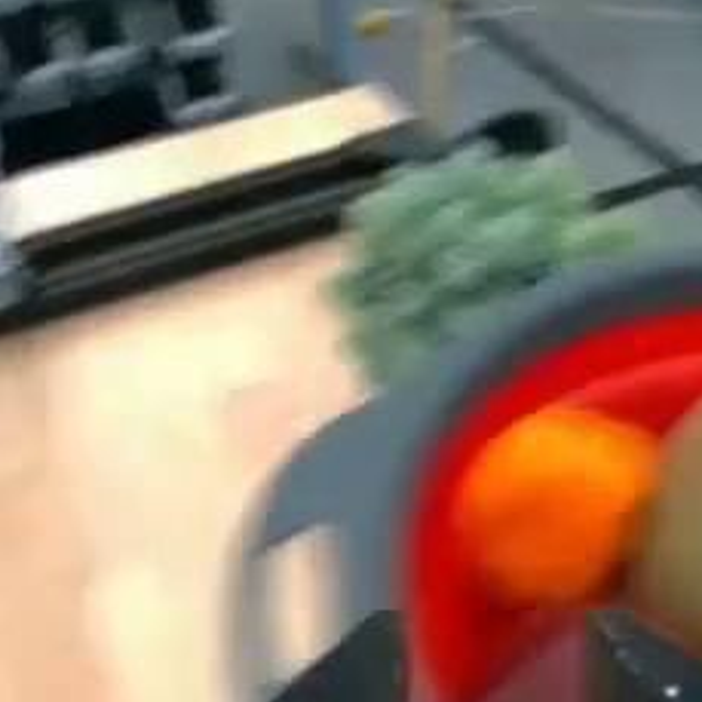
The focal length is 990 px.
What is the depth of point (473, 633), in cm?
22.5
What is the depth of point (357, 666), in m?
0.09
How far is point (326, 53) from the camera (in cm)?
270.6
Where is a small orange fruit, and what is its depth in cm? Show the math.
Pixel: (556, 492)
Opposite edges: (511, 598), (589, 412)
Apparent size = √((589 - 511)² + (598 - 412)²) = 202 px
Physical size ≈ 4.5 cm
Depth = focal length · physical size / apparent size = 990 · 4.5 / 202 = 22.1 cm
